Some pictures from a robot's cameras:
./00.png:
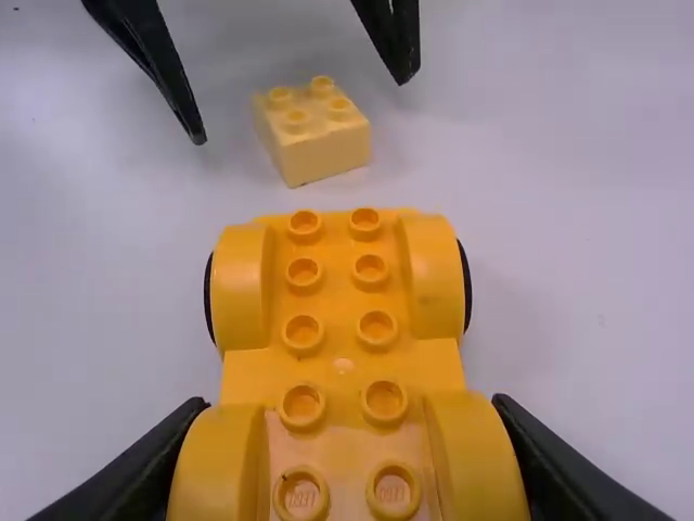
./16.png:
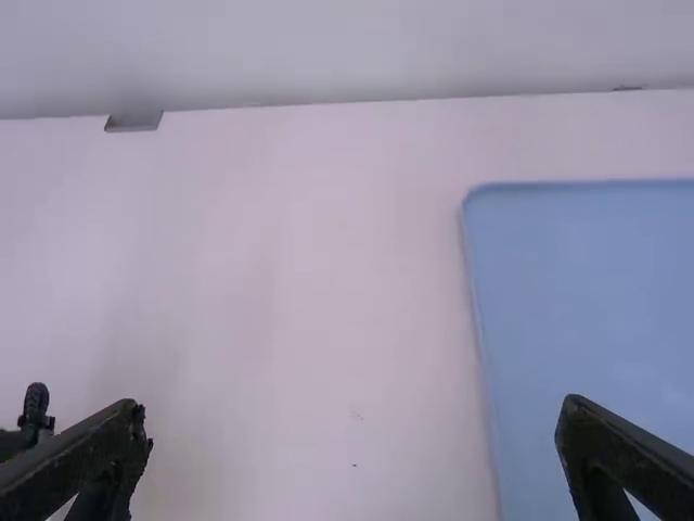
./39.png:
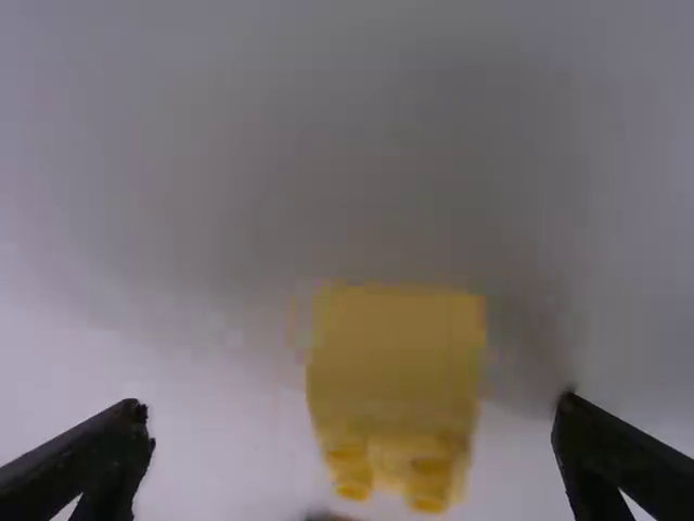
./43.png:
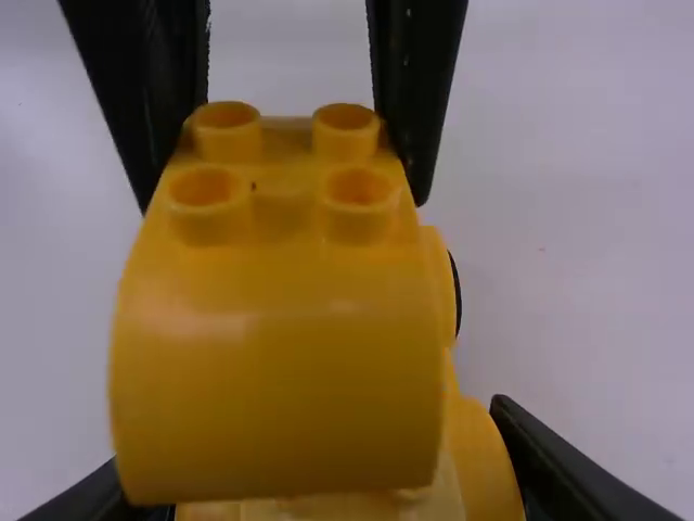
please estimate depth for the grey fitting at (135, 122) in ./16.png 50.0 cm
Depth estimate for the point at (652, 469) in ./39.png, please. 6.4 cm
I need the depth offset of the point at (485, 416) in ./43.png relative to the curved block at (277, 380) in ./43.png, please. 3.1 cm
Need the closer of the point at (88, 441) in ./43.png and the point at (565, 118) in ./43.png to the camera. The point at (88, 441) in ./43.png
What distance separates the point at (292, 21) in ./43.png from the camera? 26.0 cm
